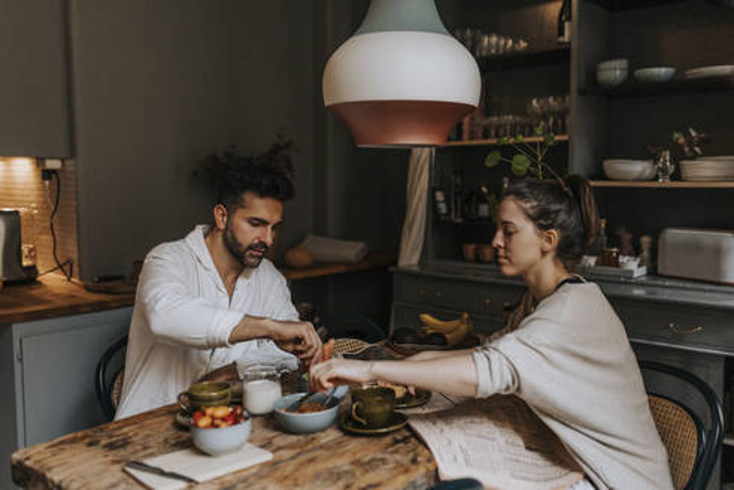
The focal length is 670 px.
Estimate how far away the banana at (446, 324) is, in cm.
251.6
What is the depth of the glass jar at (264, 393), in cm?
169.4
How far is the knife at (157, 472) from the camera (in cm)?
135.5
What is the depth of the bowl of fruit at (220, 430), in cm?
142.6
